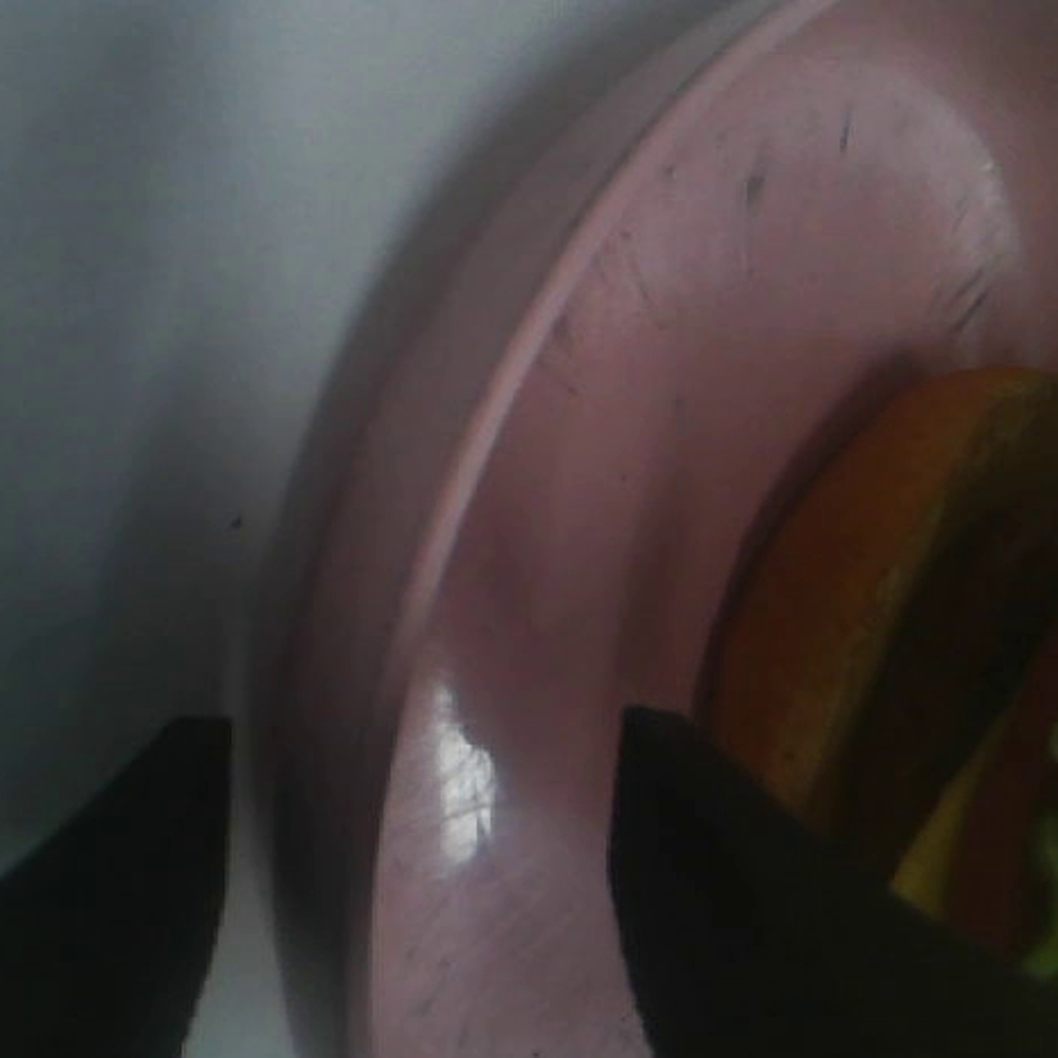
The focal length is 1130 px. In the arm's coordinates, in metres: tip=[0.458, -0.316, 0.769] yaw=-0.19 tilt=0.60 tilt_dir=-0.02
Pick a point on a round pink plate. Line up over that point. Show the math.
Round pink plate: pixel (468, 571)
Where the gripper would land: (381, 762)
Error right in the image: about 0.012 m
Error up in the image: about 0.021 m
Image right, in the arm's axes = (cos(yaw), sin(yaw)) = (cos(-0.19), sin(-0.19)) = (0.982, -0.189)
Image up, in the arm's axes = (-sin(yaw), cos(yaw)) = (0.189, 0.982)
Move = error right * image right + error up * image up = 0.012 * (0.982, -0.189) + 0.021 * (0.189, 0.982) = (0.016, 0.018) m
Goal = tip + move = (0.458, -0.316) + (0.016, 0.018) = (0.474, -0.298) m
Distance to move = sqrt(0.016^2 + 0.018^2) = 0.024 m
Lined up before the move (within 0.02 m)? 0.024 >= 0.02, so no
